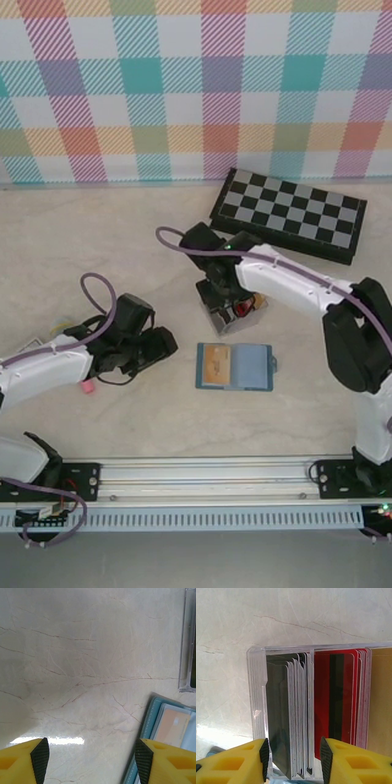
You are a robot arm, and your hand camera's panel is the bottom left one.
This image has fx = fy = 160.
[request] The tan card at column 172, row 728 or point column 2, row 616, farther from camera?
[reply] The tan card at column 172, row 728
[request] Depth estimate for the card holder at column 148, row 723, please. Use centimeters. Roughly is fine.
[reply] Approximately 16 cm
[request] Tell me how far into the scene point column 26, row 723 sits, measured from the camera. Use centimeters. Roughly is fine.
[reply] Approximately 10 cm
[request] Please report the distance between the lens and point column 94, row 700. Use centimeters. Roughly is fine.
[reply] Approximately 13 cm
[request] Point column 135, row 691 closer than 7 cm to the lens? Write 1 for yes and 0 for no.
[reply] 0
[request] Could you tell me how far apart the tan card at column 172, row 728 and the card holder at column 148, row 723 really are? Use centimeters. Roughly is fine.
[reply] Approximately 4 cm
